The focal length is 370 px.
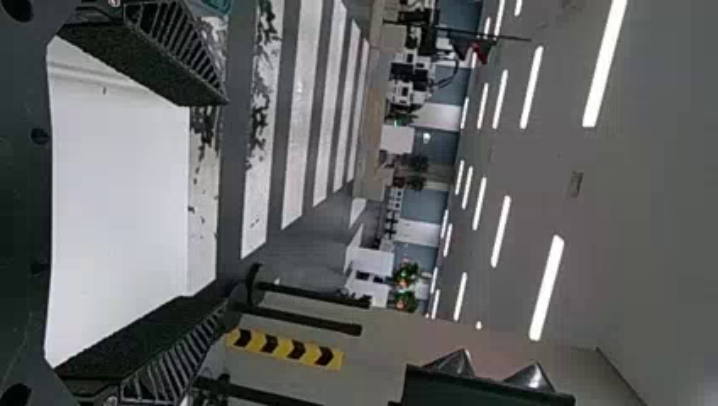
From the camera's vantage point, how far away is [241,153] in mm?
2268

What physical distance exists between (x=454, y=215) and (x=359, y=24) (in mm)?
8358

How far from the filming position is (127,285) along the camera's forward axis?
445mm

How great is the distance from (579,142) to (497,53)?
649.0 cm

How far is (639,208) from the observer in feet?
8.607

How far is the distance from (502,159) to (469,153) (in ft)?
13.709

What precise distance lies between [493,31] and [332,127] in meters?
7.710

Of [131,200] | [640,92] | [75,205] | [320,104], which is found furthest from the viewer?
[320,104]

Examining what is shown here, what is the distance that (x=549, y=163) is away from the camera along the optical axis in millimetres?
4533

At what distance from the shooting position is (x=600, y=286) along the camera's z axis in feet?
9.708

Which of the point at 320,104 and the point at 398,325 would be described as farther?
the point at 320,104

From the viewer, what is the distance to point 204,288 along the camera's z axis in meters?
2.087

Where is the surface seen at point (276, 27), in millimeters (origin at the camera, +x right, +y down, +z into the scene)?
(-554, -1169, 2458)

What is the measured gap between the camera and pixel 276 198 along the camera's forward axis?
300.1 cm

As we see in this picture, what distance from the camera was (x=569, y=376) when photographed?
2.453m

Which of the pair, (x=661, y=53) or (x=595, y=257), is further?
(x=595, y=257)

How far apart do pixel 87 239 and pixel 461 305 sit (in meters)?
8.834

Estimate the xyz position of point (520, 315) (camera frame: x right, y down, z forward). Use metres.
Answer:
(2.063, 1.464, 4.671)

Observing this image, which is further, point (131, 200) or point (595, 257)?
point (595, 257)

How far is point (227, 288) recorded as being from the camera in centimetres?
236.9

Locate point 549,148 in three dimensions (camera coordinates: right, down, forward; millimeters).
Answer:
(2405, -676, 4621)

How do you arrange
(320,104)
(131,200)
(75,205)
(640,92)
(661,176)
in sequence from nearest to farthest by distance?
(75,205), (131,200), (661,176), (640,92), (320,104)

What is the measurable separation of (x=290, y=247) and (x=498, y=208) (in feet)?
14.781
